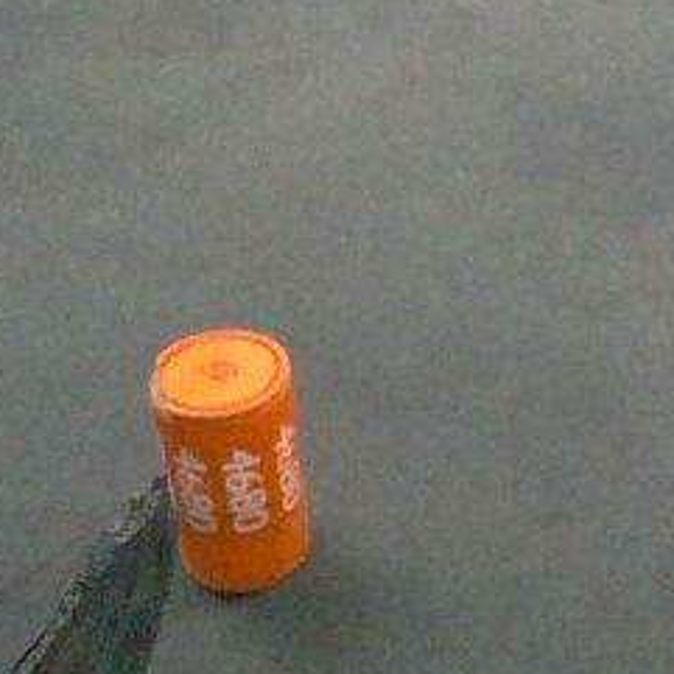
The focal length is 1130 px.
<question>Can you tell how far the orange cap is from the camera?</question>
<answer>354 millimetres</answer>
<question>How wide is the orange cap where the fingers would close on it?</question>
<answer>43 millimetres</answer>
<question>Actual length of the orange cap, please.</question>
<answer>90 millimetres</answer>
